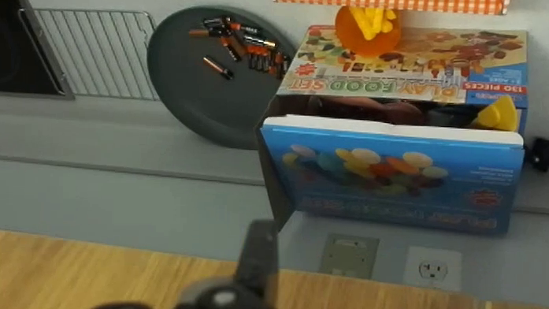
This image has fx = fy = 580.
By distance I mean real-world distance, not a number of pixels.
Input: What's the spatial distance between the point at x=212, y=109 and the point at x=165, y=304?
Output: 56.0 centimeters
Input: What's the spatial distance between the point at x=248, y=109 and the point at x=498, y=166?
Output: 37.4 centimeters
Input: What's the spatial distance between the point at x=51, y=34 and the point at x=47, y=272?
Output: 62.6 centimeters
Input: Which is at a greater distance from the camera, the point at x=47, y=272 or the point at x=530, y=132?
Output: The point at x=530, y=132
Input: What is the distance between the camera and the point at x=165, y=304?
Output: 30.4 centimeters
